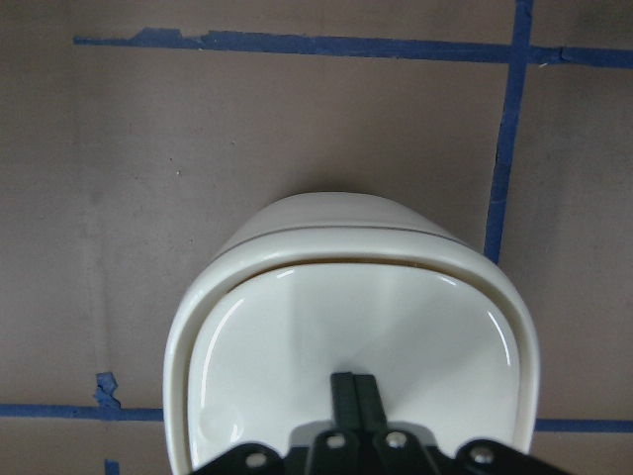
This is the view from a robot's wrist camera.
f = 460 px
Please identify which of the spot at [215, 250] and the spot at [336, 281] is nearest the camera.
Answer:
the spot at [336, 281]
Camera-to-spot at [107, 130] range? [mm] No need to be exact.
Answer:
266 millimetres
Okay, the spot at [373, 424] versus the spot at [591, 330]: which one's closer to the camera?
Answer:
the spot at [373, 424]
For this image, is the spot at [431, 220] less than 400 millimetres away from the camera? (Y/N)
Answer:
Y
